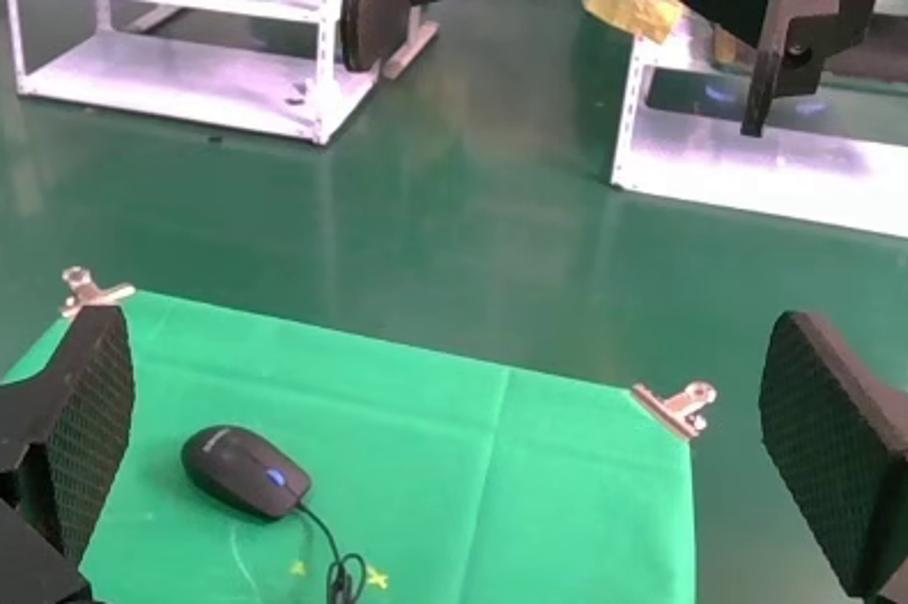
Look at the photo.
How wide does the hand have to open to take the black mouse? (Unit: centimetres)
5.7 cm
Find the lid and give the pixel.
I can't see the lid here.
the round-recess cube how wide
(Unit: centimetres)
I don't see any round-recess cube in this image.
